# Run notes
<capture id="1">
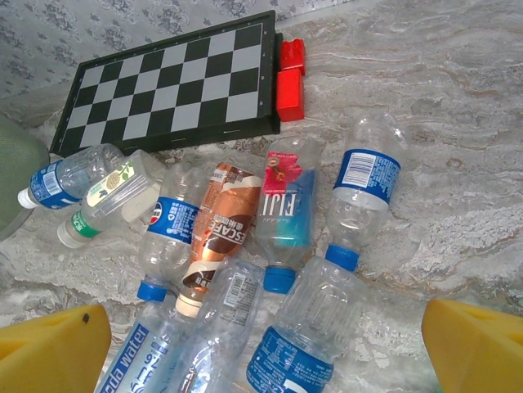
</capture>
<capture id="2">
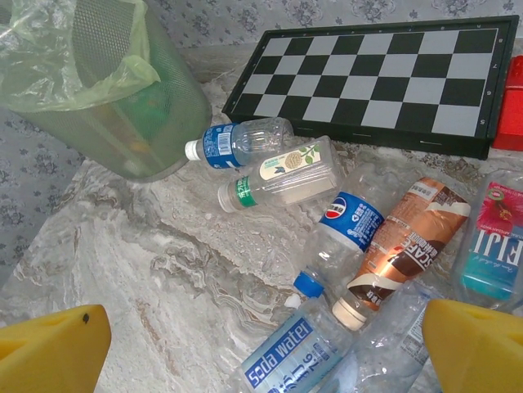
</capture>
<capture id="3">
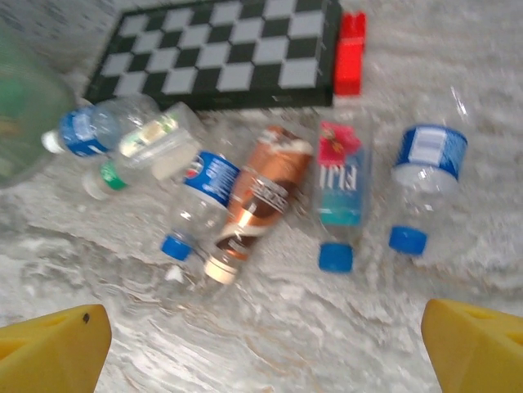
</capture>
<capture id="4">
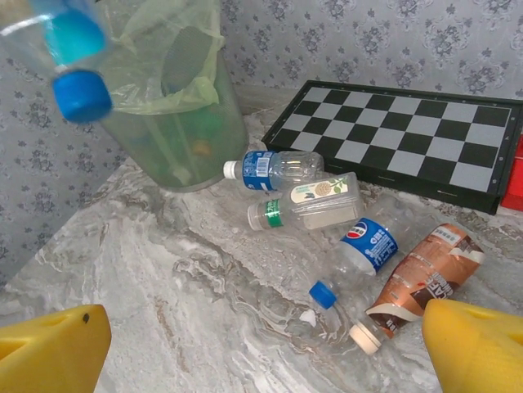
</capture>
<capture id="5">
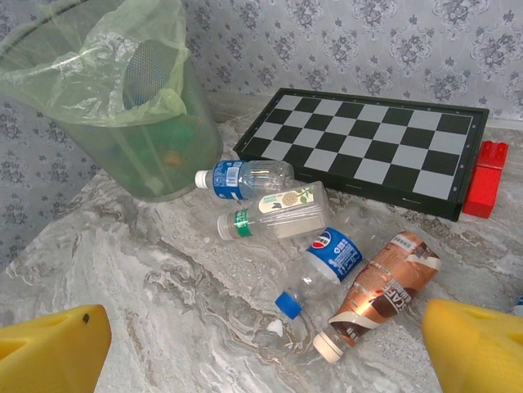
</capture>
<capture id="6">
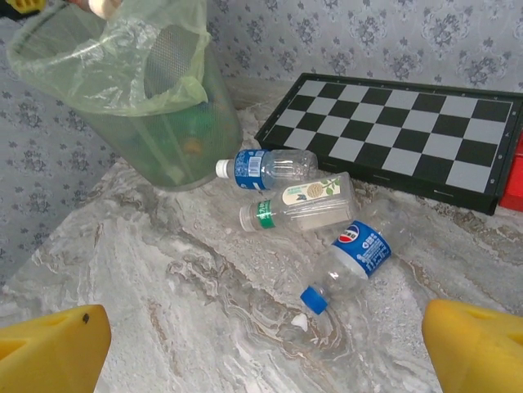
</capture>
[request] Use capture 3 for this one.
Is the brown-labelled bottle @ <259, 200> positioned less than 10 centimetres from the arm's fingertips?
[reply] No
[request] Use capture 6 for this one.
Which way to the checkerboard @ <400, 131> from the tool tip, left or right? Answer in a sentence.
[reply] Aligning the TCP with the checkerboard @ <400, 131> requires a shift to the right.
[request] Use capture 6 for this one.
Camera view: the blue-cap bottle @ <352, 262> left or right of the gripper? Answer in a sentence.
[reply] To reach the blue-cap bottle @ <352, 262>, the hand has to go right.
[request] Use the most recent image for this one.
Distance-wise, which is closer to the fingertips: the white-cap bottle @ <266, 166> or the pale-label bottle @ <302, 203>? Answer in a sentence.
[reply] Looking at the white-cap bottle @ <266, 166> and the pale-label bottle @ <302, 203>, the one closer to the robot's fingers is the pale-label bottle.
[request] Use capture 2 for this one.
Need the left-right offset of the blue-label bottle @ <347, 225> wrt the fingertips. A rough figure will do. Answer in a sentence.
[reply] The left/right displacement of the blue-label bottle @ <347, 225> relative to the tool tip is 9 centimetres right.
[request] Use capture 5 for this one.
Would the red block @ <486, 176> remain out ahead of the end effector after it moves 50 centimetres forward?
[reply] No
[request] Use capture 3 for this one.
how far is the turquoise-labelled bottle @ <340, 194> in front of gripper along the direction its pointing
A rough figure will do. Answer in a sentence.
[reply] Looking down the gripper's axis, the fingertips are behind the turquoise-labelled bottle @ <340, 194> by 19 centimetres.
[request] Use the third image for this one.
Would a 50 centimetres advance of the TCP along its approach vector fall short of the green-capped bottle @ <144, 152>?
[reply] No
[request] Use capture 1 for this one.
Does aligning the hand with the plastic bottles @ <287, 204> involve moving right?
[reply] Yes
